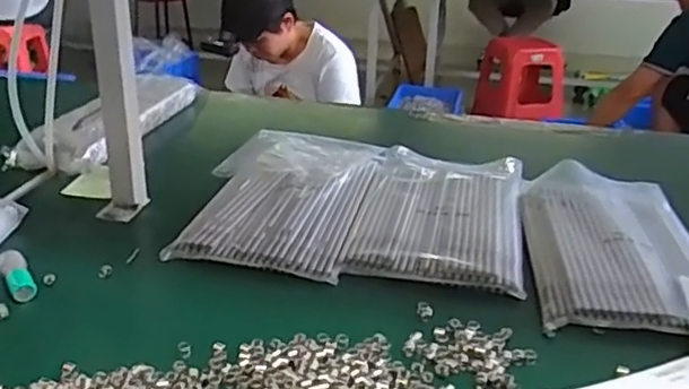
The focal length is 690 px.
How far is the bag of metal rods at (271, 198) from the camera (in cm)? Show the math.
Edges: (159, 253), (338, 276)
Real size ≈ 22.1 cm
Size in the image = √((338 - 159)² + (276 - 253)²) = 180 px
Depth = focal length · real size / size in the image = 690 · 22.1 / 180 = 84.7 cm
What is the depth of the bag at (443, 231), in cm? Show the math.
Edges: (338, 258), (522, 258)
Real size ≈ 21.8 cm
Size in the image = 522 - 338 = 184 px
Depth = focal length · real size / size in the image = 690 · 21.8 / 184 = 81.8 cm
